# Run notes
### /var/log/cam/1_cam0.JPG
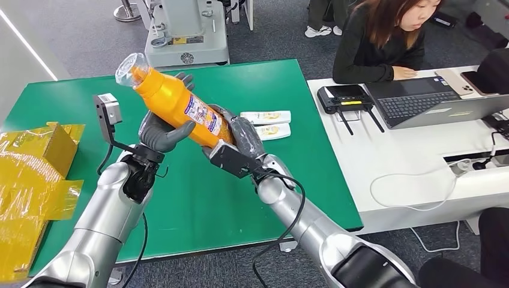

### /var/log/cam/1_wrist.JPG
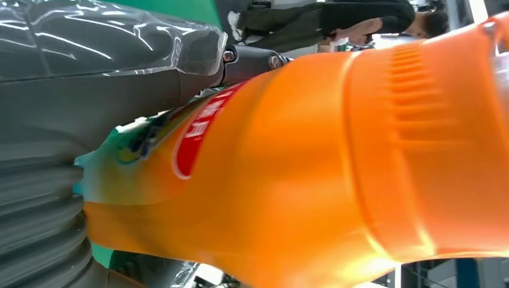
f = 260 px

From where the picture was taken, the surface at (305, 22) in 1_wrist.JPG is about 1.6 m away.
